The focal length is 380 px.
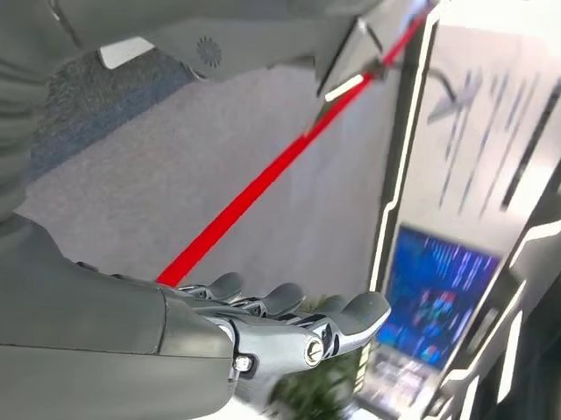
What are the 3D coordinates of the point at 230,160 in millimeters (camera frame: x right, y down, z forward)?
(-309, -307, 2349)

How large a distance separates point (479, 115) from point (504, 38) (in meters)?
1.01

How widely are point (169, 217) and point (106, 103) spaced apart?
725 millimetres

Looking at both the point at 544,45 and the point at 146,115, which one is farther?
the point at 544,45

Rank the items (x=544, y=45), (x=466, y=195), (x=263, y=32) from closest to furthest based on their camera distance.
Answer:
(x=263, y=32) < (x=544, y=45) < (x=466, y=195)

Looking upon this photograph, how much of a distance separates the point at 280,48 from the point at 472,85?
467.7 cm

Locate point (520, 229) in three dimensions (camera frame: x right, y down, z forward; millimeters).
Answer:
(3725, 310, 5873)

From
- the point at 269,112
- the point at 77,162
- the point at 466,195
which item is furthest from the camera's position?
the point at 466,195

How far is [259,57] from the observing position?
1.04 m

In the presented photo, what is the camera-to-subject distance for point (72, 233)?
59.30 inches

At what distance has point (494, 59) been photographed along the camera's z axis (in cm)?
446.0

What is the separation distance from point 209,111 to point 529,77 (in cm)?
413.9

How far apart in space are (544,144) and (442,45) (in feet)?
5.92

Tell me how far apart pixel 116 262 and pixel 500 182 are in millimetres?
5514

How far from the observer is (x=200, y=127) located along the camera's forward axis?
6.561ft

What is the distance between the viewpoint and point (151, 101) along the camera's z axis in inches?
64.94

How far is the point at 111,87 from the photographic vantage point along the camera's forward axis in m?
1.46

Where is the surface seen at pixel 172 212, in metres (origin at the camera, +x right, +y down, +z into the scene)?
(-0.582, 0.013, 2.021)

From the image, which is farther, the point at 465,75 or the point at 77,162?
the point at 465,75

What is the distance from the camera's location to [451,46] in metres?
4.68

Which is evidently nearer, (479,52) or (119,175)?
(119,175)

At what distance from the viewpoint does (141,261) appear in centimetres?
192.6

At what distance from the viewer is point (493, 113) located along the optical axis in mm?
4890
